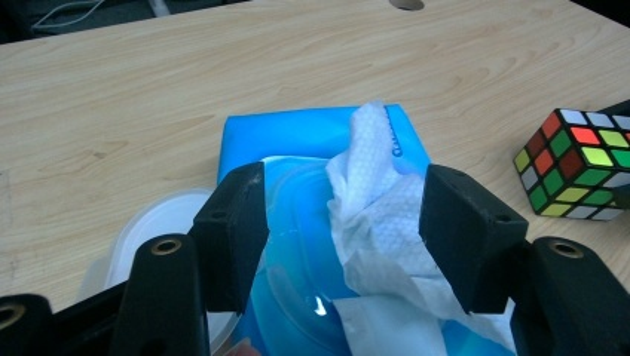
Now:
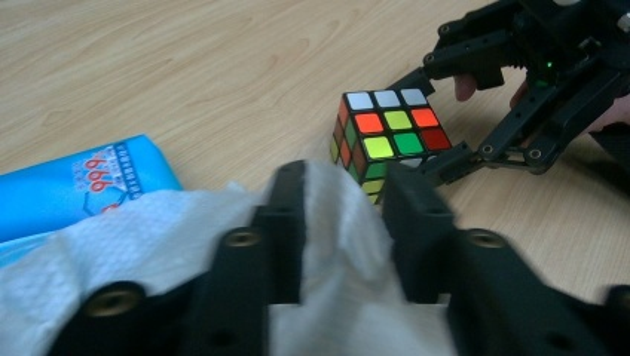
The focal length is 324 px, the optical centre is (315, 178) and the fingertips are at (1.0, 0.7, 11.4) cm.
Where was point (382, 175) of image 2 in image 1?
[592, 184]
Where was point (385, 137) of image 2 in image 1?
[603, 149]
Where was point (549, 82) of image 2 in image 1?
out of view
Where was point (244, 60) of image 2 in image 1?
[432, 75]
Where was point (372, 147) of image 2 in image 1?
[590, 155]
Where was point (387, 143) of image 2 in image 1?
[605, 154]
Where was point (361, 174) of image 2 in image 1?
[569, 179]
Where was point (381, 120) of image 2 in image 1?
[596, 136]
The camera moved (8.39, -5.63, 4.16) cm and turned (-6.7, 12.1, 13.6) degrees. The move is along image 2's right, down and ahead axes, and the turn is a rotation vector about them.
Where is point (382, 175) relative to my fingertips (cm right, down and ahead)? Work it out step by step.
Same point in image 1: (592, 184)
Lens distortion: small
With the camera's turn undone = (592, 184) rotated by (6.7, -12.1, -13.6) degrees = (484, 98)
Parallax in x = 484 - 382 = 102 px
Pixels from centre = 484 - 315 = 169 px
Depth = (focal length * move right - pixels from centre * move ahead) / parallax = (324 * 8.39 - 169 * 4.16) / 102 = (2718.36 - 703.04) / 102 = 2015.32 / 102 = 19.8 cm
Right of the camera = (x - centre x) * depth / focal length = (382 - 315) * 19.8 / 324 = 4.1 cm
Down from the camera = (y - centre y) * depth / focal length = (175 - 178) * 19.8 / 324 = -0.2 cm
From the fingertips = (right, down, depth) - fingertips = (4.1, -0.2, 19.8) - (1.0, 0.7, 11.4) = (3.1, -0.9, 8.4) cm
Between the fingers? no
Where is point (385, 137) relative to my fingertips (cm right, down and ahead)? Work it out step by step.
Same point in image 1: (603, 149)
Lens distortion: small
With the camera's turn undone = (603, 149) rotated by (6.7, -12.1, -13.6) degrees = (488, 65)
Parallax in x = 488 - 385 = 103 px
Pixels from centre = 488 - 315 = 173 px
Depth = (focal length * move right - pixels from centre * move ahead) / parallax = (324 * 8.39 - 173 * 4.16) / 103 = (2718.36 - 719.68) / 103 = 1998.68 / 103 = 19.4 cm
Right of the camera = (x - centre x) * depth / focal length = (385 - 315) * 19.4 / 324 = 4.2 cm
Down from the camera = (y - centre y) * depth / focal length = (137 - 178) * 19.4 / 324 = -2.5 cm
From the fingertips = (right, down, depth) - fingertips = (4.2, -2.5, 19.4) - (1.0, 0.7, 11.4) = (3.2, -3.2, 8.0) cm
Between the fingers? no
